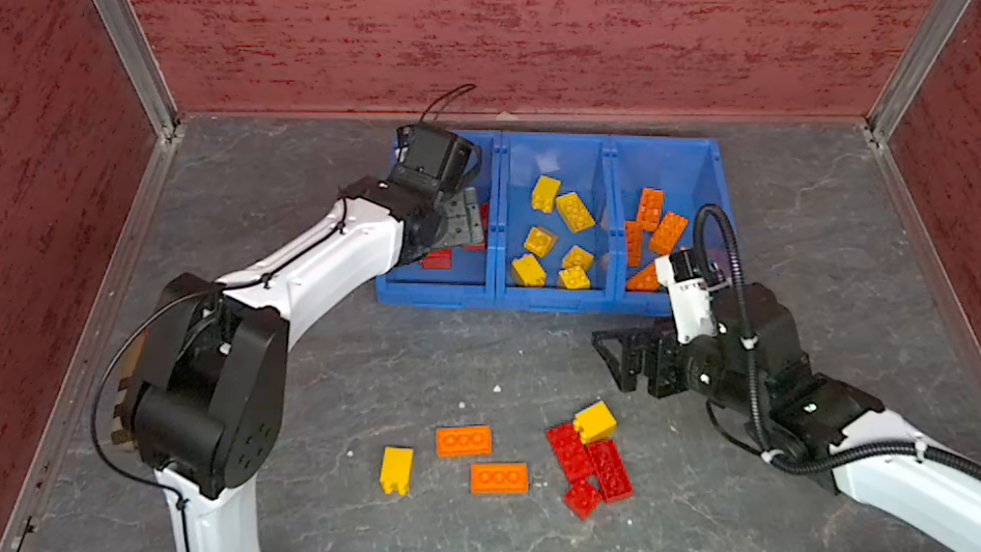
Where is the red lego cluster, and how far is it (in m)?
(593, 471), 0.863 m
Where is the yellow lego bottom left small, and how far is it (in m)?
(397, 466), 0.859 m
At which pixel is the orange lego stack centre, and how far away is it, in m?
(484, 478), 0.868 m
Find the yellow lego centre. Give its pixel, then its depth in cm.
(595, 422), 89.1 cm
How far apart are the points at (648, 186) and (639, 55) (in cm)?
20.7
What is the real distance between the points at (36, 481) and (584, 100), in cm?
93.4
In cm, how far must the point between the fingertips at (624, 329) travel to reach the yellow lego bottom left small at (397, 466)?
30.3
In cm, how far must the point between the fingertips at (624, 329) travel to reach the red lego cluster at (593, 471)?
16.9
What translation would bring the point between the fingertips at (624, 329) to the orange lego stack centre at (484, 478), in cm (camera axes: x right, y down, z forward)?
-15.9, 17.5, 1.4
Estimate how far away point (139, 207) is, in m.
1.194
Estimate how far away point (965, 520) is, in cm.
50.5
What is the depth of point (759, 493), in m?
0.868
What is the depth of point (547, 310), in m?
1.002
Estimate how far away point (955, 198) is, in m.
1.094
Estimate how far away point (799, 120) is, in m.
1.245
